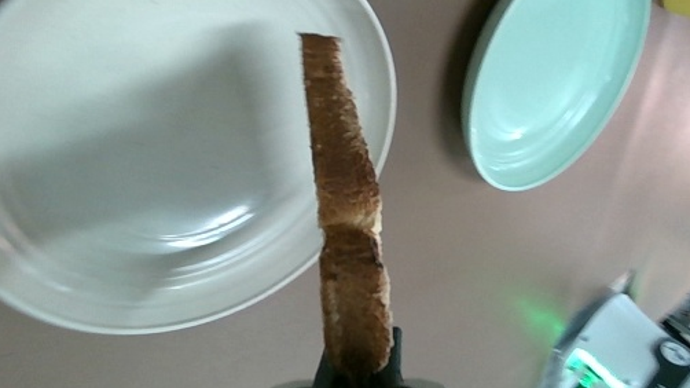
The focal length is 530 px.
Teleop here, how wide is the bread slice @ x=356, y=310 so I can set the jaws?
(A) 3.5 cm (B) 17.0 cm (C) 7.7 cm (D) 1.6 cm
(D) 1.6 cm
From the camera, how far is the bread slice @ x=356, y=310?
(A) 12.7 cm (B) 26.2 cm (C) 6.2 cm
(A) 12.7 cm
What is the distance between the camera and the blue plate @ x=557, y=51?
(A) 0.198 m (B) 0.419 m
(B) 0.419 m
